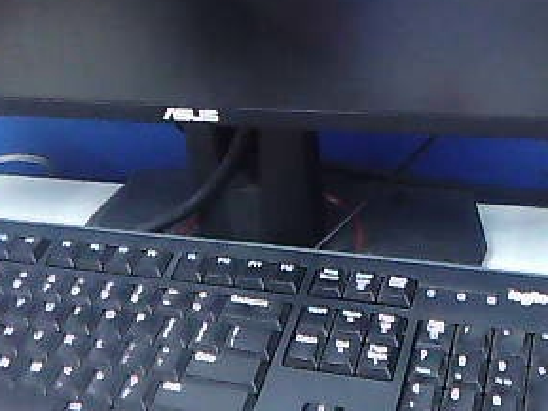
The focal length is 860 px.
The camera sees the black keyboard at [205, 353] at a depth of 45.3cm.
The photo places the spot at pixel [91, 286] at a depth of 50.3cm.
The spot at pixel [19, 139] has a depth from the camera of 66.3cm.
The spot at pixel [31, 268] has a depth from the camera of 52.3cm.
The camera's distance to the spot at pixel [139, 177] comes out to 62.6cm.
